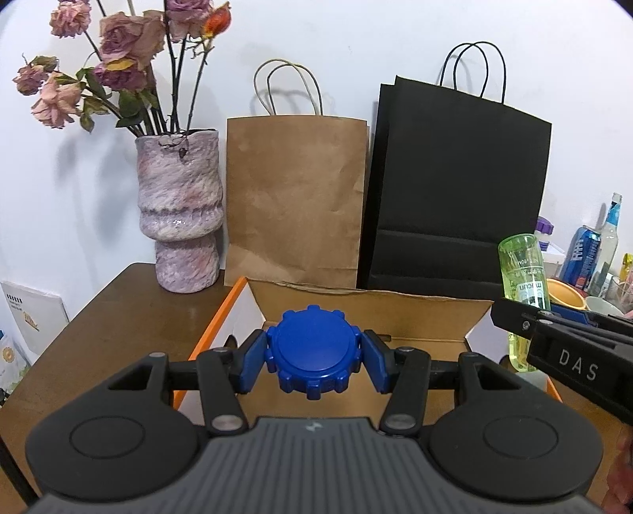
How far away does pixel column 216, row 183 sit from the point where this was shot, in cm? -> around 40 centimeters
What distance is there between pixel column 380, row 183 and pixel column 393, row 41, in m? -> around 0.25 meters
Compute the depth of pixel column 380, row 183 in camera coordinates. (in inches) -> around 14 inches
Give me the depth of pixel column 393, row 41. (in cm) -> around 35 centimeters
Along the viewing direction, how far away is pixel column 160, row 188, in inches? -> around 13 inches
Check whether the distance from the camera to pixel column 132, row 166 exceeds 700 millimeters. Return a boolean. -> false
